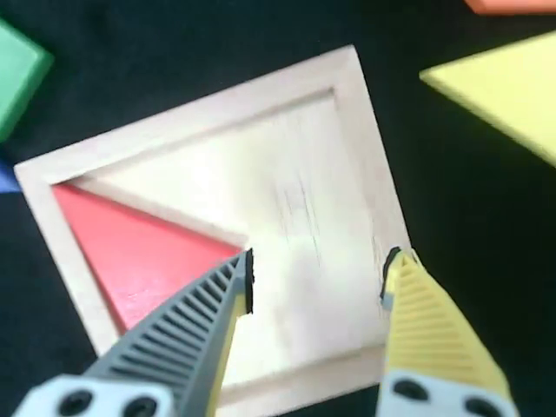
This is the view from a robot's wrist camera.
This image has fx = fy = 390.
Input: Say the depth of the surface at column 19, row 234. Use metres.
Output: 0.143 metres
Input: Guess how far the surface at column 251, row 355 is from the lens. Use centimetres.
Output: 15.6 centimetres
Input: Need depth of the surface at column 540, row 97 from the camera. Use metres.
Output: 0.136 metres
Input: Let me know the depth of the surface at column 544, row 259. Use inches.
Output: 5.9 inches
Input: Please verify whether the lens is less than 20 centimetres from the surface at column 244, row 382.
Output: yep
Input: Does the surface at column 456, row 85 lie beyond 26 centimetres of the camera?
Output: nope
